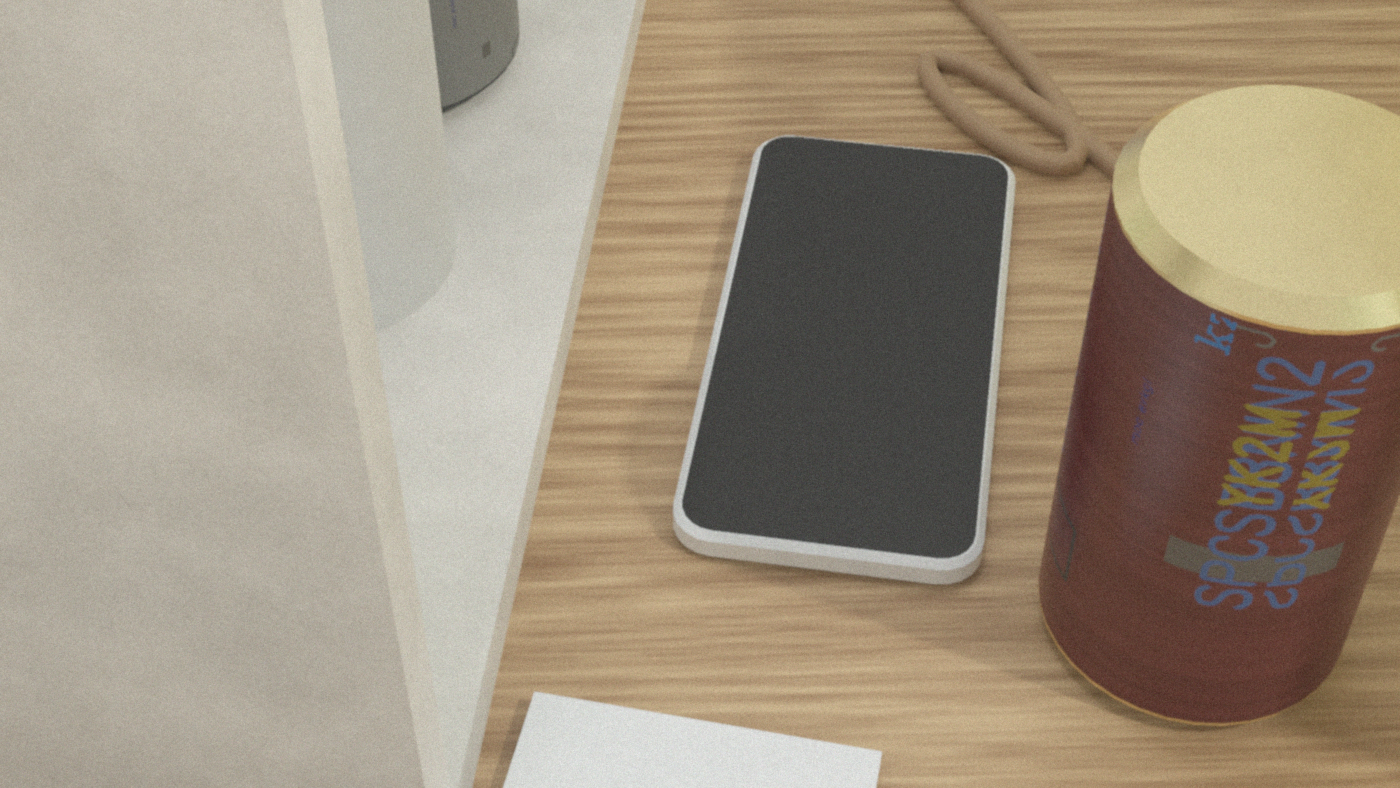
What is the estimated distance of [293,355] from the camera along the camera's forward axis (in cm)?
28.6

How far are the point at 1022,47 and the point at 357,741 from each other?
1.037 feet

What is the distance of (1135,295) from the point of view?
1.172ft

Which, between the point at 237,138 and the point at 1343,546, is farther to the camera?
the point at 1343,546

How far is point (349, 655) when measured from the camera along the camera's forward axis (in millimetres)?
336

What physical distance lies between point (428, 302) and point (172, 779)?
158 mm

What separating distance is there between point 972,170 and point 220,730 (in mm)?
268

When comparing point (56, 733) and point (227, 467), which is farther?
point (56, 733)

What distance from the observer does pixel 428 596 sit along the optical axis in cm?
43.1

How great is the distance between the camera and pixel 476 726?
1.356 ft

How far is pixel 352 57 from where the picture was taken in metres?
0.433

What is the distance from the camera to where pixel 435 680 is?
0.416 m

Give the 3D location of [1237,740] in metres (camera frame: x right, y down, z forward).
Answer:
(0.112, 0.072, 0.421)

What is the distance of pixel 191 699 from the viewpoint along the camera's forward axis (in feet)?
1.151

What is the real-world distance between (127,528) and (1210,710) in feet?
0.729

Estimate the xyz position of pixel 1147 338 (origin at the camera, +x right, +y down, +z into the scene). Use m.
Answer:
(0.079, -0.010, 0.359)

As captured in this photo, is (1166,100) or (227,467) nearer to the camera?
(227,467)
